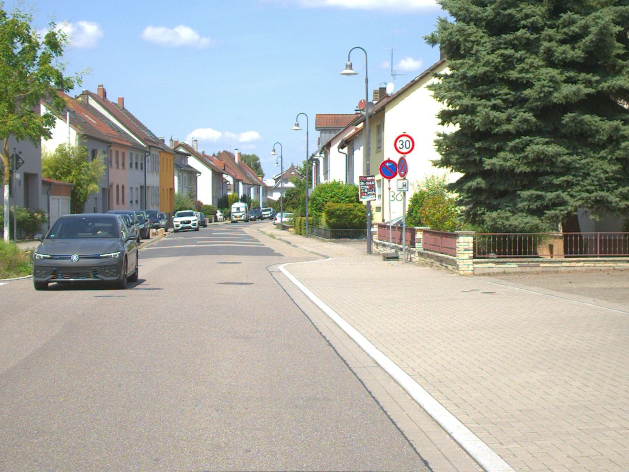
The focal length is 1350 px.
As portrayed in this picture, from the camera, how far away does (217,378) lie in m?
12.4

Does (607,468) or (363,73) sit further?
(363,73)

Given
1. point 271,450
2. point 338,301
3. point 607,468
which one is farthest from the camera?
point 338,301

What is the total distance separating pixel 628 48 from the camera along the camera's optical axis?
30560 millimetres

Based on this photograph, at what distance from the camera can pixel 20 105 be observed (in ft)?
112

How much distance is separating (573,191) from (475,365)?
18.3 metres

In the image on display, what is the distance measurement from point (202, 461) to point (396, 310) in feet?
39.7

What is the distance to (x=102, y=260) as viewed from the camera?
25885mm

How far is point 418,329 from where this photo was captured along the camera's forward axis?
17.2 meters

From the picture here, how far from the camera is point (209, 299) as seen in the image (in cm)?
2337

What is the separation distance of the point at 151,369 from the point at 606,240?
25.8 m

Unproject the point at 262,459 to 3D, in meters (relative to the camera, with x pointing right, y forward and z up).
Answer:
(-0.32, 8.40, -1.38)

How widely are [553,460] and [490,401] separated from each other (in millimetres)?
2632

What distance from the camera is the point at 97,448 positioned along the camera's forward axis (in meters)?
8.68

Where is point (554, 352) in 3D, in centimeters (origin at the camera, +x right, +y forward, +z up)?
(249, 1407, -120)

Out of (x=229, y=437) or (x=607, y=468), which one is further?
(x=229, y=437)

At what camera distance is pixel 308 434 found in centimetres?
931

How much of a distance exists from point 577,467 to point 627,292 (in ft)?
52.7

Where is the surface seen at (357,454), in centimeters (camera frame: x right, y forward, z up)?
(28, 854, -137)

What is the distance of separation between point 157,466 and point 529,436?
258 centimetres

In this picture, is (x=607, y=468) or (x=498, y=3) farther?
(x=498, y=3)

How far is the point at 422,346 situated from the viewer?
1514 cm

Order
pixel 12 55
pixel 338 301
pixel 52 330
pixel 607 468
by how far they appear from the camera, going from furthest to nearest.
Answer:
pixel 12 55
pixel 338 301
pixel 52 330
pixel 607 468
